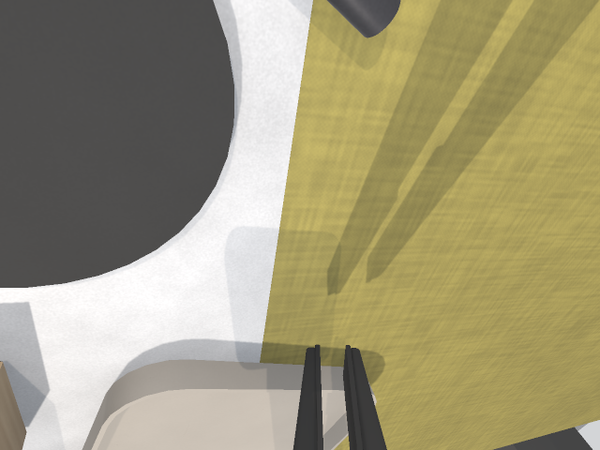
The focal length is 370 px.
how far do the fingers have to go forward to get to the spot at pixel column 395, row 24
About 0.01m.
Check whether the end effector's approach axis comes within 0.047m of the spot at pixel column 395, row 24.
Nope.
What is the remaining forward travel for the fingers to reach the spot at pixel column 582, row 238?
About 0.06m.
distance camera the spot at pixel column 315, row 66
About 0.09m.
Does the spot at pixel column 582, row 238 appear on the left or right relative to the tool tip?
Right.
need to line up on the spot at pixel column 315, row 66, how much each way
0.01m to the left / 0.10m up.
